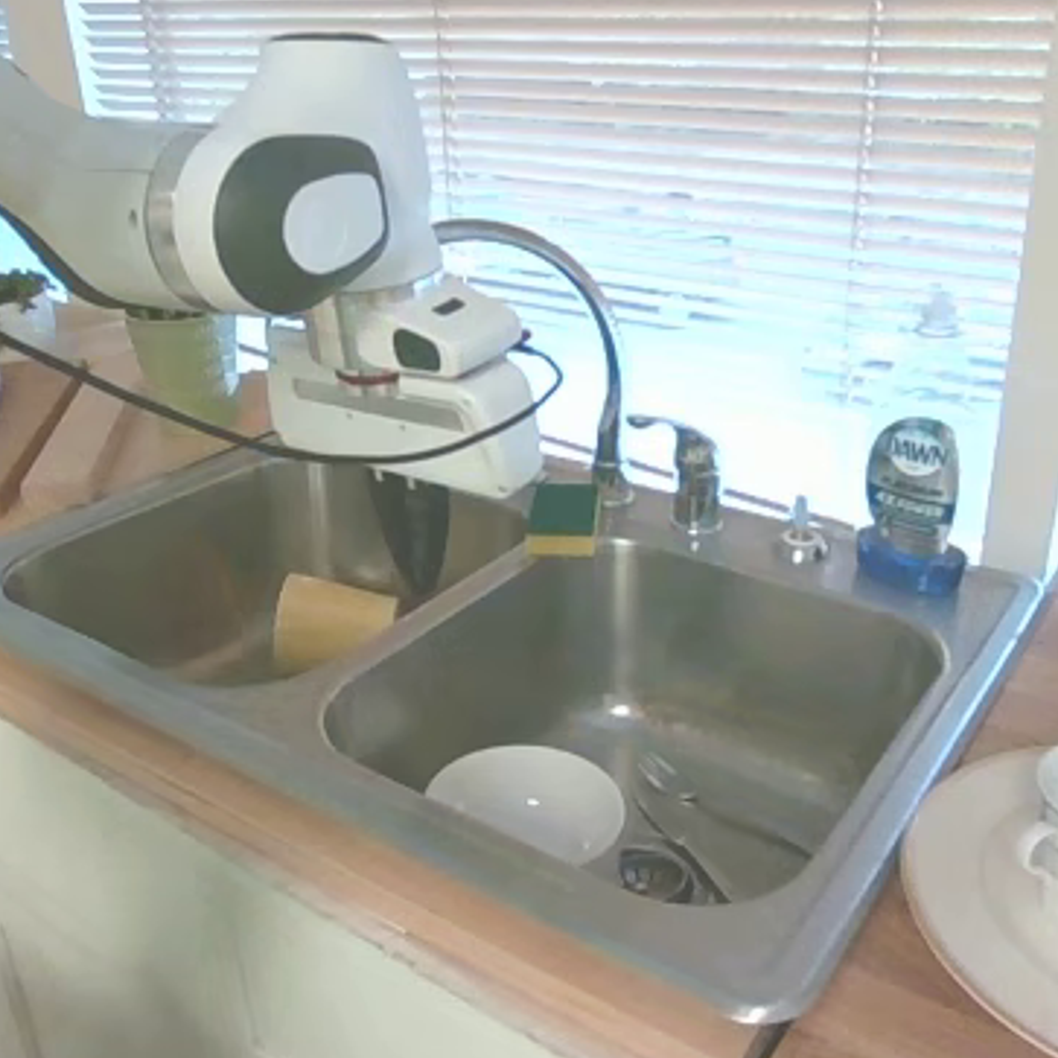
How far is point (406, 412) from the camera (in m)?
0.689
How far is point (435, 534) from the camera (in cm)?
74.9
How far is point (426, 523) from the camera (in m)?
0.735
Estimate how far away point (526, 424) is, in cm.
66.5
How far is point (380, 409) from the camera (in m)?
0.702
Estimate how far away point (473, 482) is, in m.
0.678
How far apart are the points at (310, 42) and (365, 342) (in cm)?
15.7
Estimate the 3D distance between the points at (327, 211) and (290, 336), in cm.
18.8
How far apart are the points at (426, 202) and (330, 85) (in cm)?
8.6
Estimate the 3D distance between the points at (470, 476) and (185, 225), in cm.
21.5
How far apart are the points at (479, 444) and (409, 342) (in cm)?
7.1
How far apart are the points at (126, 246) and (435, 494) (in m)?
0.243
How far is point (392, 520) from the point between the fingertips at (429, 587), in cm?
5.7
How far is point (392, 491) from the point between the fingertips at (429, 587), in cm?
7.9
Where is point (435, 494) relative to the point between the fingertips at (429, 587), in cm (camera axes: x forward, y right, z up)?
-4.8, 0.9, 6.2
